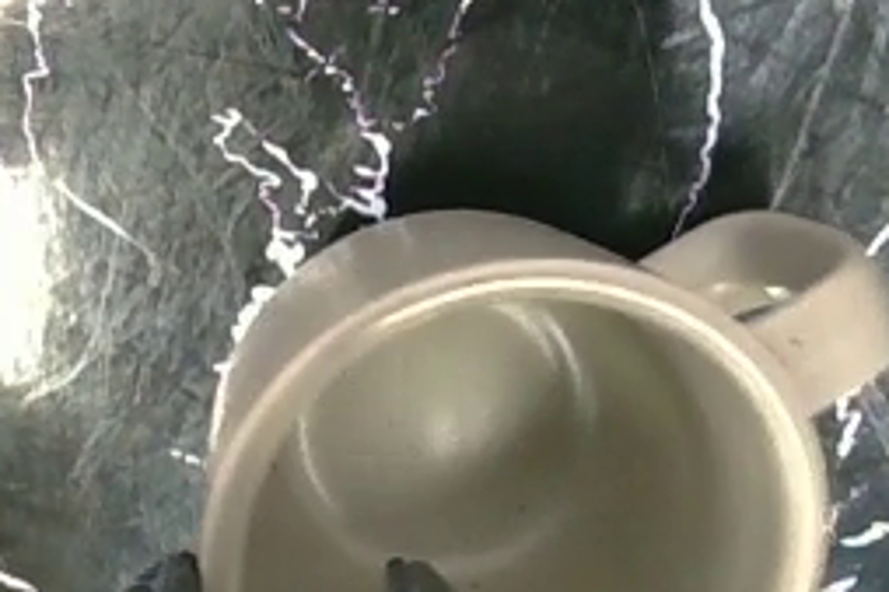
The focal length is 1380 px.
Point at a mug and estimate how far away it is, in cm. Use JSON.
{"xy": [495, 401], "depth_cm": 18.9}
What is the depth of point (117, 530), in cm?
21.9
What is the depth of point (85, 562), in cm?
22.3
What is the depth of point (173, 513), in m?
0.216
